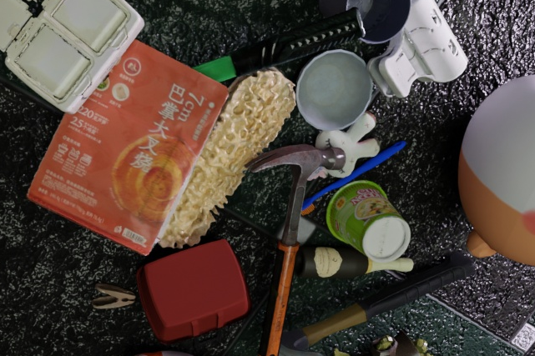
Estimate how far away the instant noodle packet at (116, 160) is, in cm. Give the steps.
Edges: (171, 57), (85, 227)
Physical span across the line of sight ≈ 22.6 cm
Apparent span = √((171 - 85)² + (227 - 57)²) = 191 px
Focal length ≈ 770 px
Distance from the camera = focal length · physical span / apparent span = 770 · 22.6 / 191 = 91.1 cm
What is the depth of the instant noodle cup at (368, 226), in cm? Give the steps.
Edges: (332, 196), (409, 243)
Physical span across the line of sight ≈ 12.8 cm
Apparent span = √((409 - 332)² + (243 - 196)²) = 90 px
Distance from the camera = focal length · physical span / apparent span = 770 · 12.8 / 90 = 109.5 cm
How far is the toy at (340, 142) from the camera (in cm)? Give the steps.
Edges: (308, 178), (380, 147)
Physical span across the line of sight ≈ 10.8 cm
Apparent span = √((380 - 308)² + (178 - 147)²) = 78 px
Distance from the camera = focal length · physical span / apparent span = 770 · 10.8 / 78 = 106.6 cm
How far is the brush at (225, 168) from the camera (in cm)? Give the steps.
Edges: (278, 71), (169, 248)
Physical span across the line of sight ≈ 26.9 cm
Apparent span = √((278 - 169)² + (248 - 71)²) = 208 px
Distance from the camera = focal length · physical span / apparent span = 770 · 26.9 / 208 = 99.6 cm
